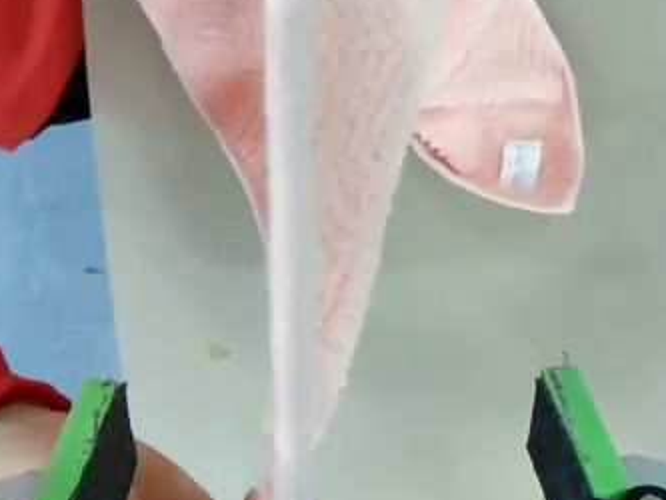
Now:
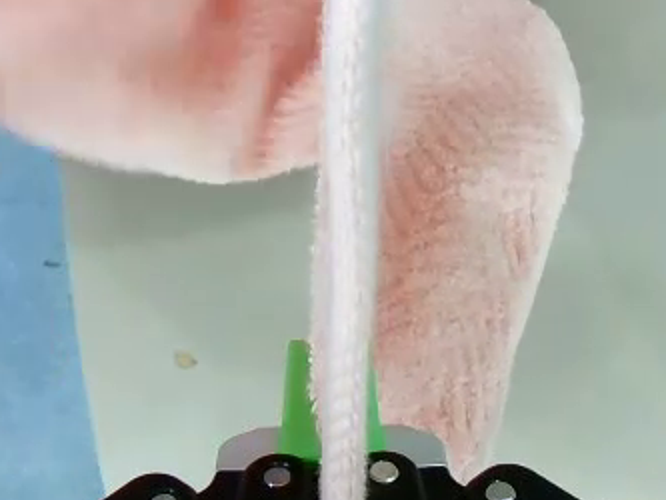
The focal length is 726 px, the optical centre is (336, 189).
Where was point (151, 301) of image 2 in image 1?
[185, 296]
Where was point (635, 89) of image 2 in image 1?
[636, 85]
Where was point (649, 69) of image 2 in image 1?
[649, 65]
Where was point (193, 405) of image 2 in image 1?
[226, 395]
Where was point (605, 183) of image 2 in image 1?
[610, 175]
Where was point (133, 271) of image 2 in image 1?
[168, 268]
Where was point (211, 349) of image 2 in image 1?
[242, 341]
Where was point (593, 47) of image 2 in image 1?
[594, 46]
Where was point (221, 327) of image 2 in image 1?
[251, 320]
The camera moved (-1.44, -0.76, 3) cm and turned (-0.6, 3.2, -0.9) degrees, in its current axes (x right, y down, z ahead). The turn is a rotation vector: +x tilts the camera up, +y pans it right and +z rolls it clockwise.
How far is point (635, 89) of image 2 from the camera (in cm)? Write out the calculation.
Same point in image 1: (636, 85)
Lens distortion: too large to triangulate
Depth by eye ~ 42.7 cm
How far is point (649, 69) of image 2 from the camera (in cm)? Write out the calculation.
Same point in image 1: (649, 65)
Lens distortion: too large to triangulate
Depth by eye ~ 42.1 cm
